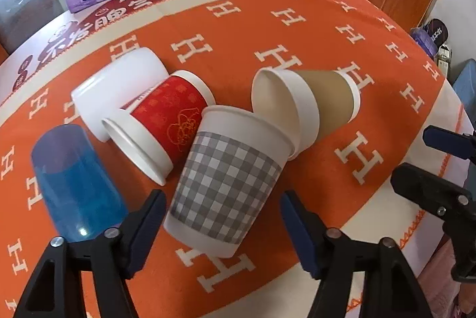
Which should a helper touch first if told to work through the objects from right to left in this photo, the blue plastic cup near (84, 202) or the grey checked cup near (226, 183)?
the grey checked cup
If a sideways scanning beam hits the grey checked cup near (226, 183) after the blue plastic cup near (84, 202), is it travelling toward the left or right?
right
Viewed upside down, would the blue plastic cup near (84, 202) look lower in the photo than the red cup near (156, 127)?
no
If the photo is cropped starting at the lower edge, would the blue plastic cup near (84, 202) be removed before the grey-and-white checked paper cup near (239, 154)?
yes
